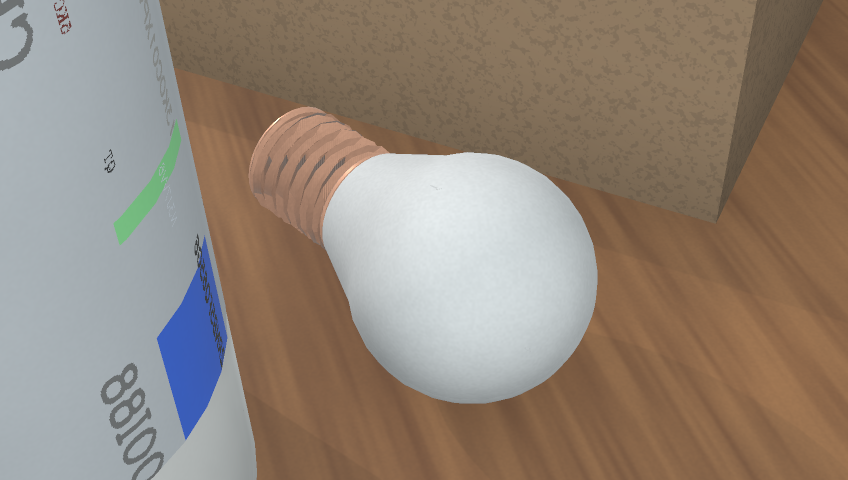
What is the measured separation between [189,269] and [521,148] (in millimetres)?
133

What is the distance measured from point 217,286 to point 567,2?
0.358 feet

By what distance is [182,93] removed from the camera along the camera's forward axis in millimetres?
327

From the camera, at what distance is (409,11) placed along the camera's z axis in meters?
0.283

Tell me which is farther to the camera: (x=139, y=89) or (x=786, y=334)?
(x=786, y=334)

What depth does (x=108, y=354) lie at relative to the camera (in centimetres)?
16.3

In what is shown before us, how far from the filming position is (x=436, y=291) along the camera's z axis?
0.691ft

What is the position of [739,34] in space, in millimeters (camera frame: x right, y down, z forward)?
(66, -43, 245)

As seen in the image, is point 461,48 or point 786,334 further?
point 461,48

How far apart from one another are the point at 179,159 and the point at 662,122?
13.3 centimetres

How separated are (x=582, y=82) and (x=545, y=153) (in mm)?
25

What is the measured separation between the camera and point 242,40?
0.316 meters

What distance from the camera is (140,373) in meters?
0.171

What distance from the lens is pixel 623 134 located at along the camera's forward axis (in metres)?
0.276

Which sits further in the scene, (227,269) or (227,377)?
(227,269)

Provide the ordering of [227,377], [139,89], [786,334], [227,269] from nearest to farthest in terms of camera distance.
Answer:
[139,89], [227,377], [786,334], [227,269]

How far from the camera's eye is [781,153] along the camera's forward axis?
0.980ft

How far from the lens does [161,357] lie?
174 mm

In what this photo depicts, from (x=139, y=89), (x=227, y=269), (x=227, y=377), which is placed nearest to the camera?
(x=139, y=89)

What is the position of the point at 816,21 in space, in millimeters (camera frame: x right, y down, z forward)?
(115, -64, 342)

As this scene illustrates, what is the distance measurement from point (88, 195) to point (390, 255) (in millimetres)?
77

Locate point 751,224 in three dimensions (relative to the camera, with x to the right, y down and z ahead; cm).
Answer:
(7.8, -0.4, 28.0)

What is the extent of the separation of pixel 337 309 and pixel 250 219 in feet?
0.127
